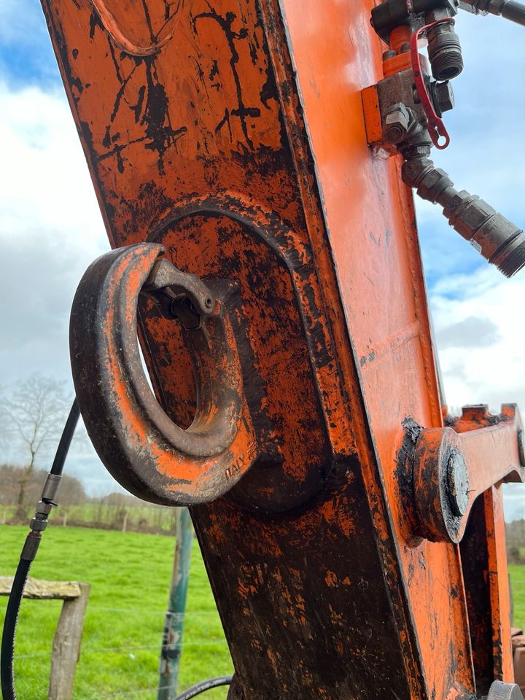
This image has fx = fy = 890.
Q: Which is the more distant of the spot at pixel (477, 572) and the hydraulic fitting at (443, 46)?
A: The spot at pixel (477, 572)
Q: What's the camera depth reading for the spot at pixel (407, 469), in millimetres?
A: 830 mm
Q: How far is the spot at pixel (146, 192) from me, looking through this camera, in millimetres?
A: 837 mm
